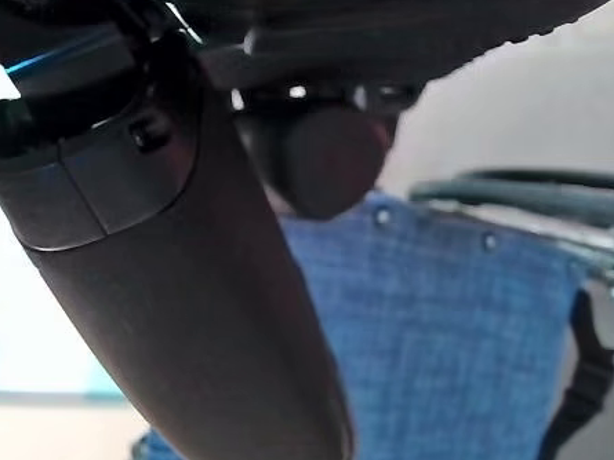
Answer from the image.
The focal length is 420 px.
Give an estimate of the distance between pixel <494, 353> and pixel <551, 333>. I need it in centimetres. 6.8
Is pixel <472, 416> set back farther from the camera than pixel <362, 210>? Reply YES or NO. YES.
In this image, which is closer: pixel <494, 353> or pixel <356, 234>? pixel <356, 234>
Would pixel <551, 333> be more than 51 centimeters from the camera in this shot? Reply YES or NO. NO.
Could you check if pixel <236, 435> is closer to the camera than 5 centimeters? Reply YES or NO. NO.
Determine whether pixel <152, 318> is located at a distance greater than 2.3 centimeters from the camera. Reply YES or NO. YES.
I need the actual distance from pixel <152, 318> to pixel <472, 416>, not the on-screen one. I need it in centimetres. 34.8
